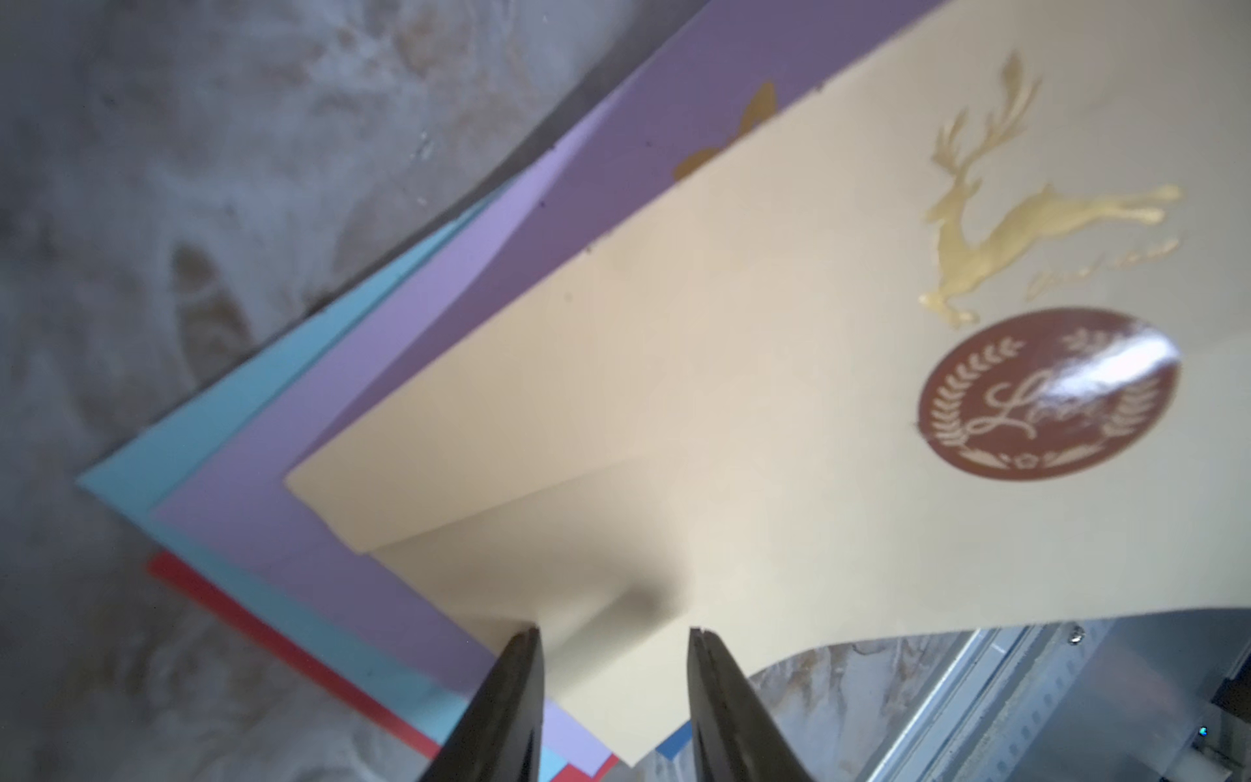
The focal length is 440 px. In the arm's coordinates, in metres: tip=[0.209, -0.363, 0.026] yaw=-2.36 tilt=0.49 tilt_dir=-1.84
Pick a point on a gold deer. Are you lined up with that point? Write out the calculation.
Gold deer: pixel (1004, 243)
Where the gripper would land: (608, 639)
Gap right in the picture ≈ 0.053 m
Gap up in the picture ≈ 0.079 m
Picture right, in the arm's axes = (cos(yaw), sin(yaw)) = (cos(-2.36), sin(-2.36)) = (-0.710, -0.704)
Picture up, in the arm's axes = (-sin(yaw), cos(yaw)) = (0.704, -0.710)
Move = gap right * picture right + gap up * picture up = 0.053 * (-0.710, -0.704) + 0.079 * (0.704, -0.710) = (0.018, -0.093) m
New position = tip + move = (0.209, -0.363) + (0.018, -0.093) = (0.227, -0.456) m
Distance to move = sqrt(0.018^2 + (-0.093)^2) = 0.095 m
Lined up (within 0.02 m)? 0.095 >= 0.02, so no
